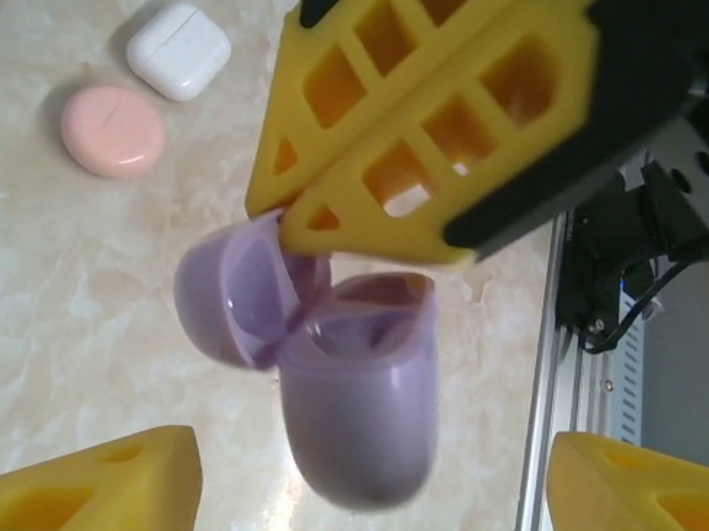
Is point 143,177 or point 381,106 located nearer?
point 381,106

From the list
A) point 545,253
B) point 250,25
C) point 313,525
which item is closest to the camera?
point 313,525

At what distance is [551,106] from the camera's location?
80 millimetres

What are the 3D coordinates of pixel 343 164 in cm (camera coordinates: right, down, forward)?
(-0.2, -1.6, 9.2)

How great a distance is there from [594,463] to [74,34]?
32.9 centimetres

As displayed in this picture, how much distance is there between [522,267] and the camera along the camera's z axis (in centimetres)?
45.6

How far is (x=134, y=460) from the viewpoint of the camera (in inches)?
3.16

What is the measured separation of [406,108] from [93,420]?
23.5 centimetres

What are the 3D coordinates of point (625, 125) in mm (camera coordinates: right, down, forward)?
(35, -18, 71)

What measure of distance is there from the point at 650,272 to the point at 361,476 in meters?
0.513

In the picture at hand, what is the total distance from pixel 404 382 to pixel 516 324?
37.7 cm

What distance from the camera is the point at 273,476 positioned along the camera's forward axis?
30.0 centimetres

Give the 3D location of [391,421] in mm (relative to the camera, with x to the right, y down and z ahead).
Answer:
(5, 20, 76)

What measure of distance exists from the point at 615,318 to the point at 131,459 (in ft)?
1.602

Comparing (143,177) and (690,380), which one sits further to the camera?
(690,380)

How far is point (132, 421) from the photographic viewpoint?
10.64 inches

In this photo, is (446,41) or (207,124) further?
(207,124)

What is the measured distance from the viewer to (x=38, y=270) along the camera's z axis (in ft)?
0.871

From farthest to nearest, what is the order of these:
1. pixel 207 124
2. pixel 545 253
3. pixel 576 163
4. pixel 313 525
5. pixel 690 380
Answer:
pixel 690 380 > pixel 545 253 > pixel 207 124 > pixel 313 525 > pixel 576 163

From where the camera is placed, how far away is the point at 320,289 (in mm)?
104

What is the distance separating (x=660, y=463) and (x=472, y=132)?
0.174 feet

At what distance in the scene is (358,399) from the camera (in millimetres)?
74

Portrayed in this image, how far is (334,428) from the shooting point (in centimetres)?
7.5
